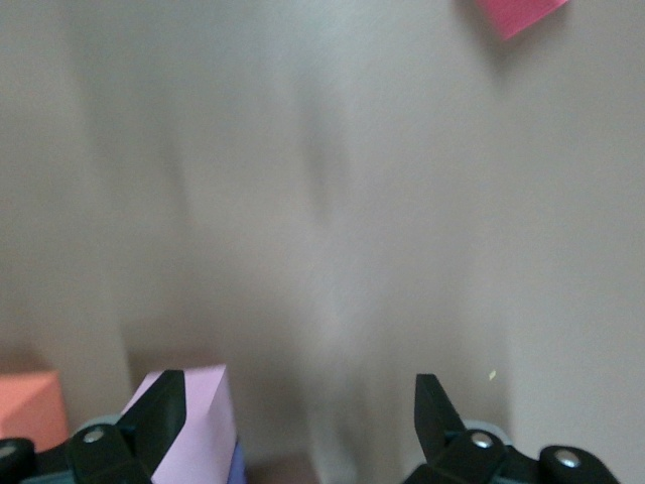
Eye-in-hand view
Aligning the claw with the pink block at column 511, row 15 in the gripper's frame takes 12.3 cm to the right and 19.5 cm up.
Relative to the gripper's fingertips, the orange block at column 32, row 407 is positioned 18.9 cm to the left, 5.6 cm down and 9.5 cm forward.
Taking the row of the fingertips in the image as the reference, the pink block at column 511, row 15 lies above it.
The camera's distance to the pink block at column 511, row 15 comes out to 23.5 cm.
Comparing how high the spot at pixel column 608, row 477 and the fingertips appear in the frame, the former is lower.
